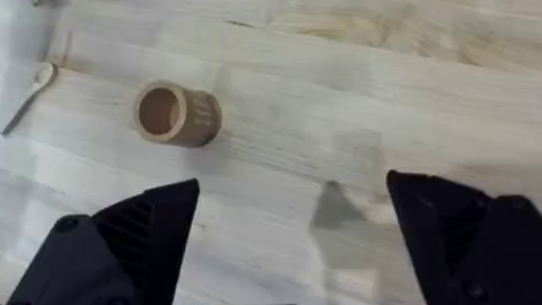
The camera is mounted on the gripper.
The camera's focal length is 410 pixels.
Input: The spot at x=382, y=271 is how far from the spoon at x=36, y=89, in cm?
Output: 44.2
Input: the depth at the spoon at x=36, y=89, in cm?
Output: 50.4
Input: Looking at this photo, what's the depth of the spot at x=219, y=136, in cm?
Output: 42.5
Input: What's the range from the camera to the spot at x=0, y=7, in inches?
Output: 21.3
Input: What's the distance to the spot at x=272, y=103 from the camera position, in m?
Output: 0.408
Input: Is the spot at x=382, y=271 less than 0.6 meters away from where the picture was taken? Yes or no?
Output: Yes.
